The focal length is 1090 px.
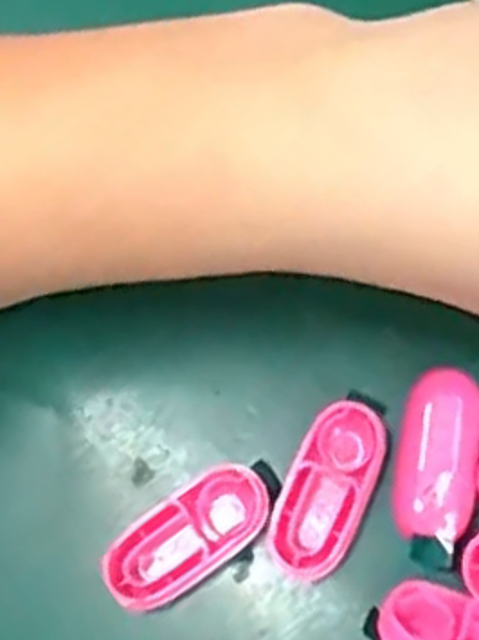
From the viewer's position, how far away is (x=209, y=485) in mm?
224

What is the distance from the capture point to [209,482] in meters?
0.224

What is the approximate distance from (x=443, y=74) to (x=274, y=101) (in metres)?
0.028

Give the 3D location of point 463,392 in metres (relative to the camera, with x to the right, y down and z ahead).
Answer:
(0.045, 0.014, 0.220)

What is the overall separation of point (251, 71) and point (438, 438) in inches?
3.30

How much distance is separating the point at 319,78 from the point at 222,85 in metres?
0.016

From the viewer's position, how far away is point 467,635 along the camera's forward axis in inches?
8.32

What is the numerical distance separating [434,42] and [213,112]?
0.131 ft

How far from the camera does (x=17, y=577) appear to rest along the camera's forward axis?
1.137ft

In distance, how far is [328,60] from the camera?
0.179 meters

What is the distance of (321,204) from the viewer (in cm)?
16.9

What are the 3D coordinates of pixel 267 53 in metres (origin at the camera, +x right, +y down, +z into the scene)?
(0.005, -0.045, 0.181)

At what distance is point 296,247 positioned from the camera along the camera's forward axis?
0.578ft

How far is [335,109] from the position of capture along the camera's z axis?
6.79 inches

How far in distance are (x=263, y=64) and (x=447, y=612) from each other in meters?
0.108

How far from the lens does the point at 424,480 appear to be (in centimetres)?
21.7

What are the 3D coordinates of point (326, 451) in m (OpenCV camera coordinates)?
(0.018, 0.026, 0.228)
